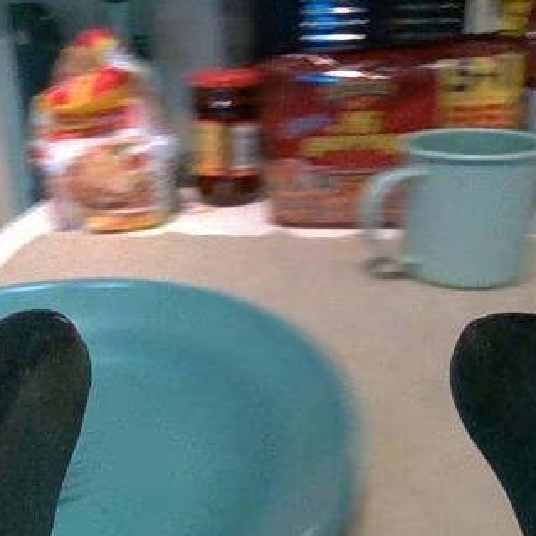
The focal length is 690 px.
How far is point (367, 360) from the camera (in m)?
0.324
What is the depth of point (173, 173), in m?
0.533
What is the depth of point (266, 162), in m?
0.516
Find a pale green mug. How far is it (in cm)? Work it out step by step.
Location: (466, 205)
Edges: (367, 188), (535, 218)
Size in the image = √((535 - 367)² + (218 - 188)²) = 171 px
Real size ≈ 9.6 cm
Distance from the camera = focal length × real size / size in the image = 690 × 9.6 / 171 = 38.7 cm
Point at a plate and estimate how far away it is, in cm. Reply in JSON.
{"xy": [189, 432], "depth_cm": 25.8}
